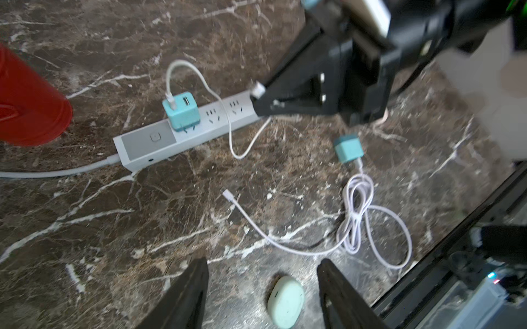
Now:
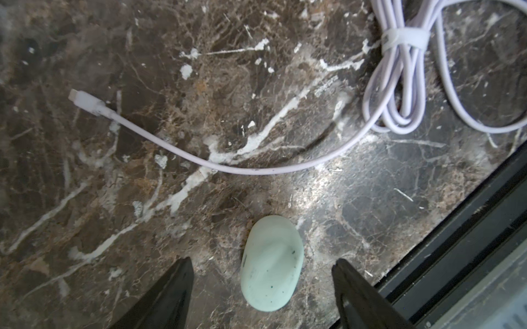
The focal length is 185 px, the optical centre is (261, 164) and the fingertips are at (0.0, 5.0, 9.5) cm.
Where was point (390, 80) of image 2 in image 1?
[347, 228]
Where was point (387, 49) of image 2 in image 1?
[347, 216]
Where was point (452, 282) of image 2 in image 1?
out of view
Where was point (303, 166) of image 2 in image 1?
[308, 254]
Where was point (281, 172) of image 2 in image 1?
[300, 253]
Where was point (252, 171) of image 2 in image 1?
[286, 248]
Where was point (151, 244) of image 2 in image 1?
[225, 272]
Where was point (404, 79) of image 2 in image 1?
[352, 230]
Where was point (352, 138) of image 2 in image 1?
[331, 248]
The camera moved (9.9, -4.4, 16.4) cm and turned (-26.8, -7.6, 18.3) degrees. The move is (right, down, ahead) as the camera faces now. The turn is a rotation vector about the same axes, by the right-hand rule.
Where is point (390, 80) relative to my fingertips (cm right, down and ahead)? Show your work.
In image 1: (347, 228)
Lens distortion: small, but non-square pixels can throw off triangulation
Estimated depth ≈ 11.8 cm
Right of the camera ≈ 8.3 cm
Down from the camera ≈ -5.0 cm
Offset = (right, down, depth) − fingertips = (8.3, -5.0, 11.8) − (0.0, 5.0, 9.5) = (8.3, -10.0, 2.3) cm
Between the fingers? no
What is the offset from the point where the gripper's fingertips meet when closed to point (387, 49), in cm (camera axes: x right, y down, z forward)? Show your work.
In image 1: (347, 216)
Lens distortion: small, but non-square pixels can throw off triangulation
Estimated depth ≈ 12.2 cm
Right of the camera ≈ 8.4 cm
Down from the camera ≈ -7.2 cm
Offset = (right, down, depth) − fingertips = (8.4, -7.2, 12.2) − (0.0, 5.0, 9.5) = (8.4, -12.2, 2.7) cm
Between the fingers? no
